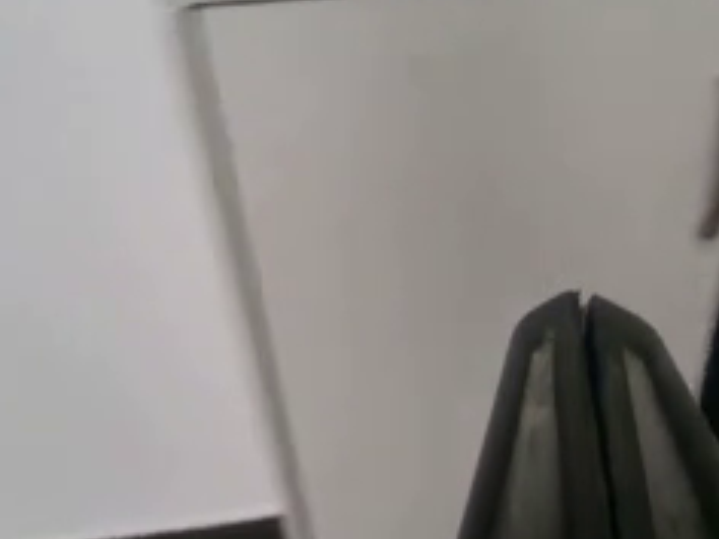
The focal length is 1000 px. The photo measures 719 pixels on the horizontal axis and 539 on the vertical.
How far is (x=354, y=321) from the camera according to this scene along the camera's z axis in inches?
18.48

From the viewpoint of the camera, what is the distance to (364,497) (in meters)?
0.557

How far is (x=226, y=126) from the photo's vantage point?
396mm

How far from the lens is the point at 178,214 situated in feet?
2.447

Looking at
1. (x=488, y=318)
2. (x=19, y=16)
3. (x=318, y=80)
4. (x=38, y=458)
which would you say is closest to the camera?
(x=318, y=80)

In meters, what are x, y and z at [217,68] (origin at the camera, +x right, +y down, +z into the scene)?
(-0.049, -0.071, 0.381)

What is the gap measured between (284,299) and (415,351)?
0.072 meters

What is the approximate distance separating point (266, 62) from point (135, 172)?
0.364 m

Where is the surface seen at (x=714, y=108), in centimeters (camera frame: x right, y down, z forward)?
(15.1, -6.9, 41.8)

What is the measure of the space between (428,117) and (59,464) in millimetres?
619

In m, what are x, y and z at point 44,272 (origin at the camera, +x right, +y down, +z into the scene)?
(-0.227, 0.005, 0.774)

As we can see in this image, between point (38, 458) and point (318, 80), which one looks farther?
point (38, 458)

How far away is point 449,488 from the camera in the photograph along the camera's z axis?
0.561 m

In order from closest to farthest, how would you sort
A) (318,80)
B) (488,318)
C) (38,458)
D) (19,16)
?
(318,80) → (488,318) → (19,16) → (38,458)

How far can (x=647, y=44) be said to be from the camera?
1.300ft

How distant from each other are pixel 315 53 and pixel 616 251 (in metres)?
0.173

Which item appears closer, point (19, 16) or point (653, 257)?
point (653, 257)

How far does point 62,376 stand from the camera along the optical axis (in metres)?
0.838

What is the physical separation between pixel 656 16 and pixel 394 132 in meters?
0.112

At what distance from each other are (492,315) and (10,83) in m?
0.372

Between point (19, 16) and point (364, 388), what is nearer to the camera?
point (364, 388)

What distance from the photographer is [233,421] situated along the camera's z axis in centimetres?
88.3

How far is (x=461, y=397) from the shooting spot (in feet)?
1.682
